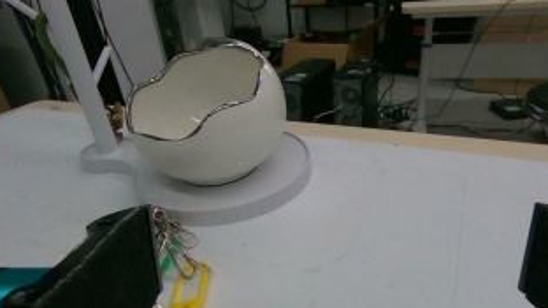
If the length of the white bowl at 215,141 is found by multiplying the length of the yellow tag at 183,307 by some factor, would a factor bigger than 1 be wrong? -> no
Shooting from very close at one fixed distance, which of the white bowl at 215,141 or the yellow tag at 183,307 would need fewer photos stitched together to cover all of it? -> the yellow tag
